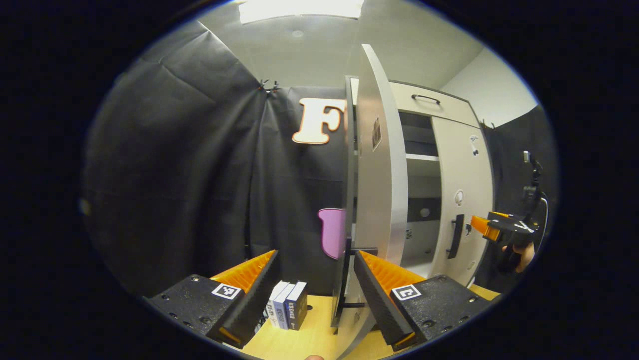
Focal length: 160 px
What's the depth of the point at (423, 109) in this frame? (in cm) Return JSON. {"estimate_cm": 37.3}
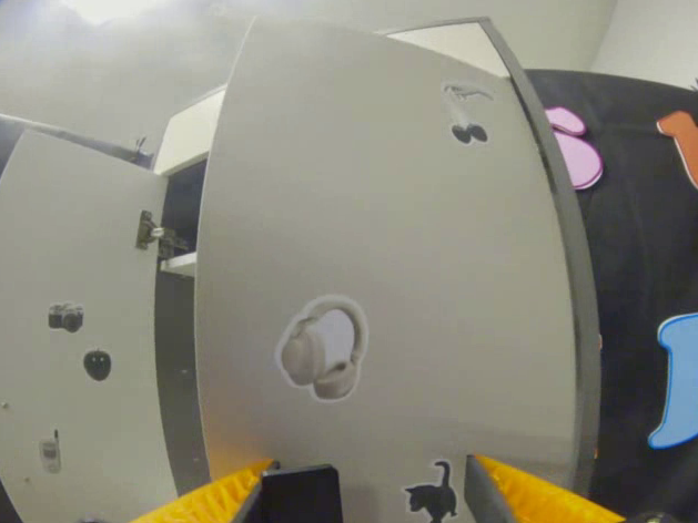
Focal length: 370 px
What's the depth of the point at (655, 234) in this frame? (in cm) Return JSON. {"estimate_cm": 49.8}
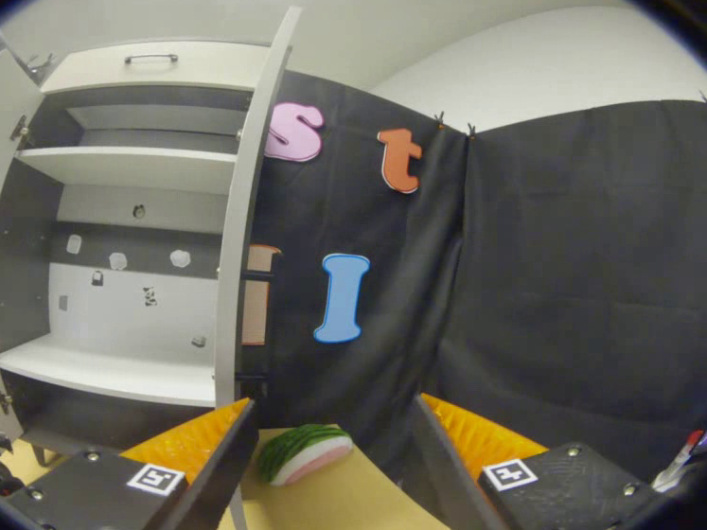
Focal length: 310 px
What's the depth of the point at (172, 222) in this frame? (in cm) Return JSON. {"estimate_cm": 63.9}
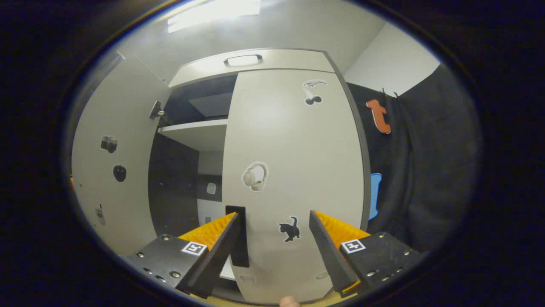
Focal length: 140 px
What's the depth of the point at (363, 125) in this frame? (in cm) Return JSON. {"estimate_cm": 61.8}
